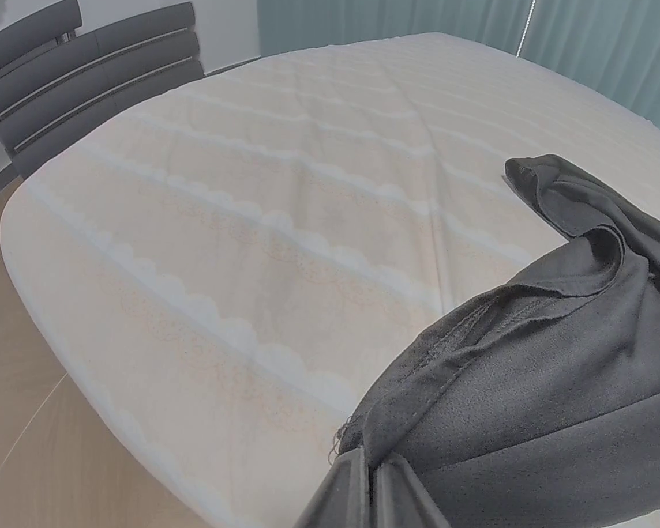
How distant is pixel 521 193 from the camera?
235mm

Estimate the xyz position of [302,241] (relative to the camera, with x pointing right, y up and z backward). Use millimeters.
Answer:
(-18, 15, -195)

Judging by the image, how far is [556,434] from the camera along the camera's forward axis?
9.7 centimetres

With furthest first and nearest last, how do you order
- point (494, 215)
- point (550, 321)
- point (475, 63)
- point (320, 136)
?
point (475, 63)
point (320, 136)
point (494, 215)
point (550, 321)

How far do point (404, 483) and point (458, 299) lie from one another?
0.121 m

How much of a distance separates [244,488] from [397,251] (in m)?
0.156

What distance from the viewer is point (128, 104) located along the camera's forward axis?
4.640ft

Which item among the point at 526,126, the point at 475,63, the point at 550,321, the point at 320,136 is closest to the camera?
the point at 550,321

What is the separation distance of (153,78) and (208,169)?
1.798 m

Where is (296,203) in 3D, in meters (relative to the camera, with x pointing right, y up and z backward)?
(-0.025, 0.044, -0.219)

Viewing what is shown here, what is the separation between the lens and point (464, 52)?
2.421ft

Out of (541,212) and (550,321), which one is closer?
(550,321)

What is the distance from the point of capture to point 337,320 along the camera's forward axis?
157 millimetres

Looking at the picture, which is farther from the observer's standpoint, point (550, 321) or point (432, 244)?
point (432, 244)

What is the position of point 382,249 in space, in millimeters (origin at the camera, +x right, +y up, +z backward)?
(33, 10, -190)

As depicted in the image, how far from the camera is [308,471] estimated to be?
0.109 m

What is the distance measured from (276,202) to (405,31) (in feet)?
5.619

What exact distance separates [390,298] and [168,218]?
0.170 meters

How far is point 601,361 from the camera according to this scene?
0.117m

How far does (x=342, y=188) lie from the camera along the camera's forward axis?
232 mm

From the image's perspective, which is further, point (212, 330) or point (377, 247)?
point (377, 247)

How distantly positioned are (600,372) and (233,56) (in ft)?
7.904

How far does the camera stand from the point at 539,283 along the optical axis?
150 millimetres
